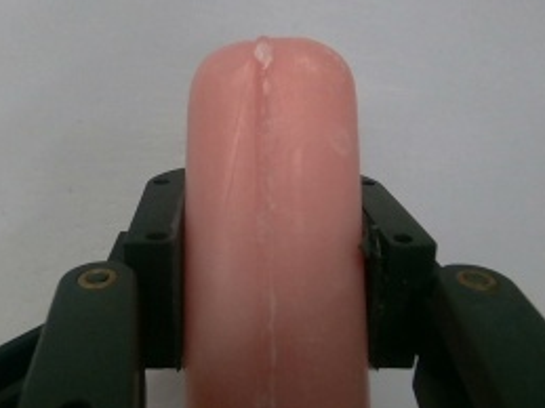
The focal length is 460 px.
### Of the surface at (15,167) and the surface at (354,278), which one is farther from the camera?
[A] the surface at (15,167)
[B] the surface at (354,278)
[A]

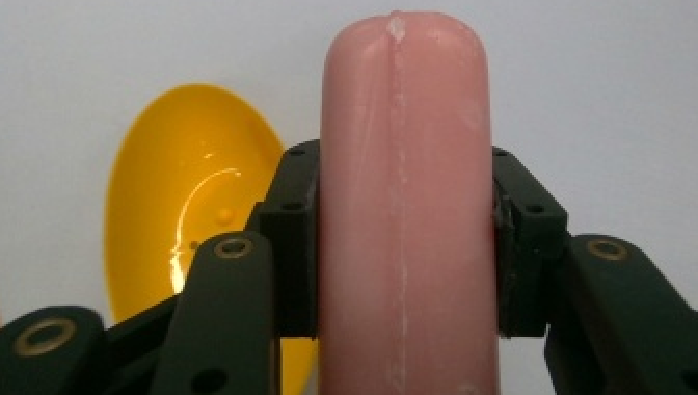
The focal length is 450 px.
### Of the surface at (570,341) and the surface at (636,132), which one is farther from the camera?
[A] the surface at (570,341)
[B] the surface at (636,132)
[B]

